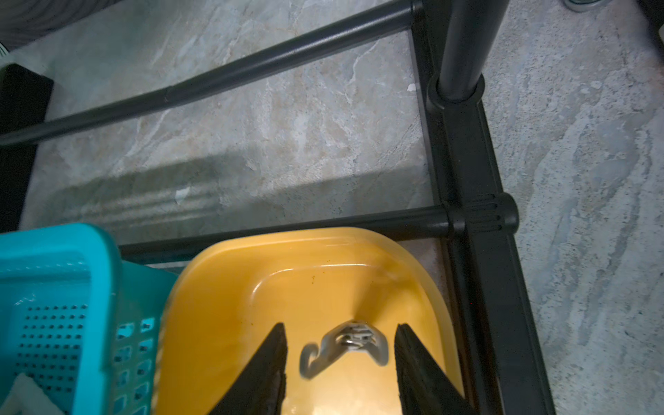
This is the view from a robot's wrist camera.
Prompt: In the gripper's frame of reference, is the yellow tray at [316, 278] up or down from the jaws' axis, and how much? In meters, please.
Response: down by 0.042

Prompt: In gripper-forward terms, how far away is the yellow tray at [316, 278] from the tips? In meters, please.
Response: 0.077

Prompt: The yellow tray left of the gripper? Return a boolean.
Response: true

